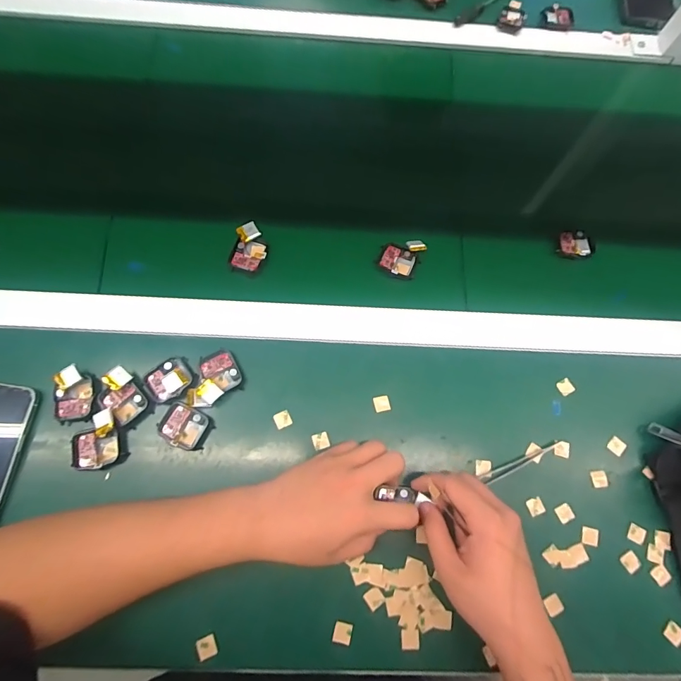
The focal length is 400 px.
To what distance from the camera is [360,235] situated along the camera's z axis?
0.468 metres

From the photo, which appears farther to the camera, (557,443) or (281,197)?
(281,197)

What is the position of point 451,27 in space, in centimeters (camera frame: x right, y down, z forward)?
(15.9, -44.8, 57.5)

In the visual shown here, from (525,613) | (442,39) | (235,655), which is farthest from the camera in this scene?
(442,39)

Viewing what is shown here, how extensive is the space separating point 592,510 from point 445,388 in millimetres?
184

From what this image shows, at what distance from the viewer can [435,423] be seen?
41.5 centimetres

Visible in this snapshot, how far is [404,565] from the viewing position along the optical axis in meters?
0.377

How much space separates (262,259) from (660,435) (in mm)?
456

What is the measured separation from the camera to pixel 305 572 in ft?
1.252

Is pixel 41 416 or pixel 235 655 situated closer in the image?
pixel 235 655

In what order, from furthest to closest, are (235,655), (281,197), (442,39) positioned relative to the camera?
1. (281,197)
2. (442,39)
3. (235,655)

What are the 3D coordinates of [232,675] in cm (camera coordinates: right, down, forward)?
(-9.4, 29.2, 35.1)

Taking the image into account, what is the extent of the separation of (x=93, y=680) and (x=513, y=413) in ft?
1.446

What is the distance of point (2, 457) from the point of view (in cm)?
38.9

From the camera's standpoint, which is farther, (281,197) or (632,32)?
(281,197)

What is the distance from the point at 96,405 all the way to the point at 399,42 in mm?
617

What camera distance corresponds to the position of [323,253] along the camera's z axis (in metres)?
0.468

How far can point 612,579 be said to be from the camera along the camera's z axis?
1.261 feet

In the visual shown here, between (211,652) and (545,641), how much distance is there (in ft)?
0.906

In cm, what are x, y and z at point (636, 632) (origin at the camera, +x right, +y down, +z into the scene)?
(27.6, 27.2, 37.6)

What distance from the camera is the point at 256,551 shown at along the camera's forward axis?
318mm

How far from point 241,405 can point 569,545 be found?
1.149 ft

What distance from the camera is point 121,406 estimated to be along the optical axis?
40.0 centimetres
